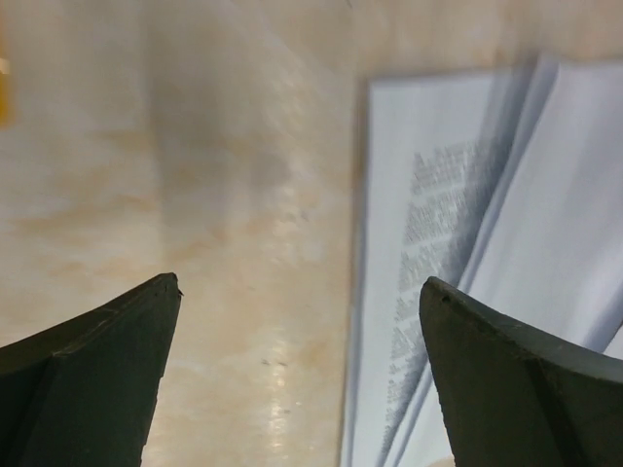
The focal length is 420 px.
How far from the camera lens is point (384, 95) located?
0.197m

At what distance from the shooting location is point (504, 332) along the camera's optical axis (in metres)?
0.095

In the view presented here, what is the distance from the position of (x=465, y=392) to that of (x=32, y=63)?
17.3cm

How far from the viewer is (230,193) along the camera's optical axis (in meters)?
0.189

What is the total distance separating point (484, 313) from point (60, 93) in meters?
0.158

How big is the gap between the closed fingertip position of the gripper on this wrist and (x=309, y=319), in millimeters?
92

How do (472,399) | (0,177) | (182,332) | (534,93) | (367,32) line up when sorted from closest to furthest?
(472,399), (0,177), (367,32), (182,332), (534,93)

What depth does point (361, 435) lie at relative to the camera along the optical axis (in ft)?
0.975

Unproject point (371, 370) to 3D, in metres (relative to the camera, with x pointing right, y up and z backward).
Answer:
(0.038, -0.088, -0.272)

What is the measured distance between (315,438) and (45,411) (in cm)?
23.7

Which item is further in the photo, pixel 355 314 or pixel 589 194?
pixel 589 194

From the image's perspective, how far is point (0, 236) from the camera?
0.160m

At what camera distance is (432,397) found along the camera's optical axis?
1.015 feet

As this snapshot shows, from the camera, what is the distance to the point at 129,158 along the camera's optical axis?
167mm

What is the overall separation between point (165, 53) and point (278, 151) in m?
0.061

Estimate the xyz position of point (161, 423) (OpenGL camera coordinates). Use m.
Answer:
(-0.083, -0.105, -0.228)

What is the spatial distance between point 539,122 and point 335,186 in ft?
0.414

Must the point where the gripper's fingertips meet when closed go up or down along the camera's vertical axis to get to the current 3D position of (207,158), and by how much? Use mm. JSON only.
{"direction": "up", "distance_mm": 52}

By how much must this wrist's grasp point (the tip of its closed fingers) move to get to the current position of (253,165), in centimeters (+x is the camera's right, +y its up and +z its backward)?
(-2.0, 5.0, -3.9)

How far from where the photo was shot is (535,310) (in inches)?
12.33

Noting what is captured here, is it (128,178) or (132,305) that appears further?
(128,178)

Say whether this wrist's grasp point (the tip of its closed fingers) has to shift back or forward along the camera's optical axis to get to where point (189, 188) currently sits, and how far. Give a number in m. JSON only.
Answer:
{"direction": "forward", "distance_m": 0.032}

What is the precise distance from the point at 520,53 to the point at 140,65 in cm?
18.5

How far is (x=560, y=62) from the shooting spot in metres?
0.231

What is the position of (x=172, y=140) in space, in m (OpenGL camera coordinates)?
(-0.057, 0.038, -0.171)

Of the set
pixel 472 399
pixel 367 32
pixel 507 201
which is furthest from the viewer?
pixel 507 201
